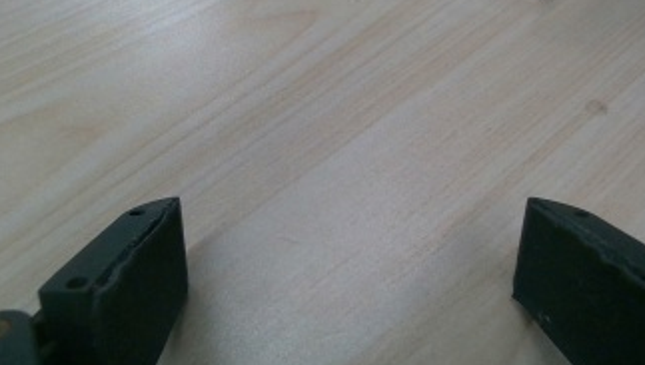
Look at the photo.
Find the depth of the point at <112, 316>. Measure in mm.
Approximately 60 millimetres.
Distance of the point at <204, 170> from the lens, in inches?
5 inches or so.
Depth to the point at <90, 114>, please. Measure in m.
I'd say 0.13 metres.
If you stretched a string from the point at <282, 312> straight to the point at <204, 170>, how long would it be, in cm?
That's roughly 4 centimetres.
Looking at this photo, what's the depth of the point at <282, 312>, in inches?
It's roughly 4 inches from the lens.
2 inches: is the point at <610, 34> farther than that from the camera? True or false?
true
